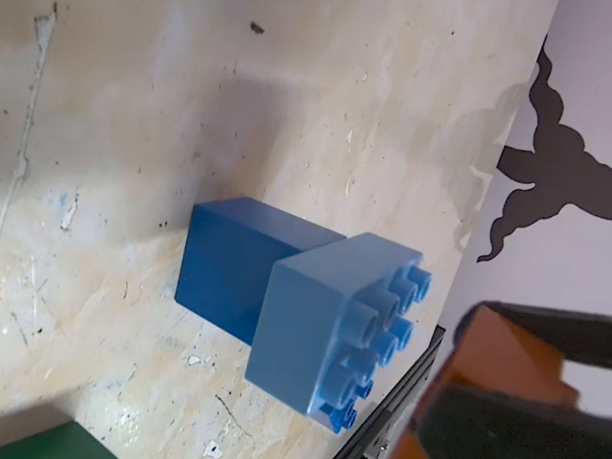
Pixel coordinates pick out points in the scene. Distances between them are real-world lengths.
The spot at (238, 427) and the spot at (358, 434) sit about 297 mm from each other.
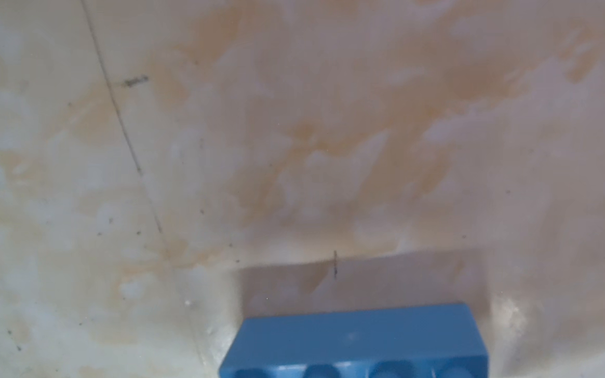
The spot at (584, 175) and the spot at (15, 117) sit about 140 mm from each other.
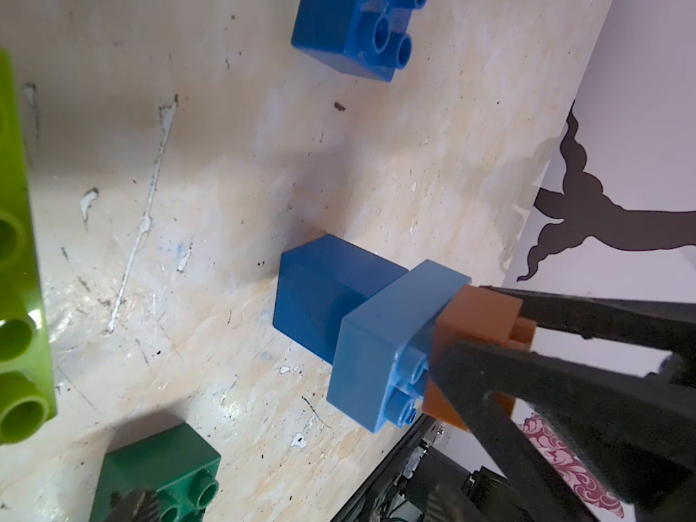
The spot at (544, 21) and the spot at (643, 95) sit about 357 mm from each other.
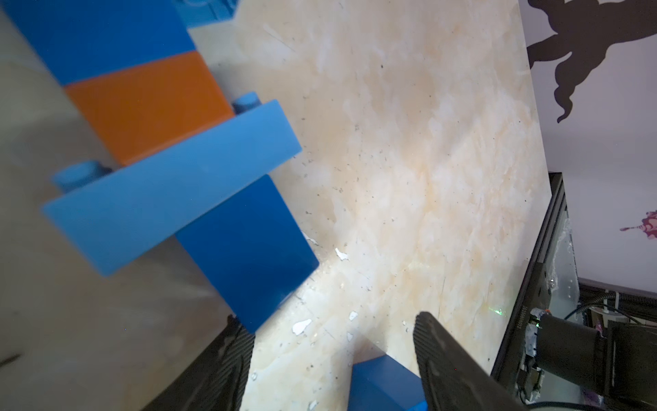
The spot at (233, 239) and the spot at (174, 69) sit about 50 mm from each other.
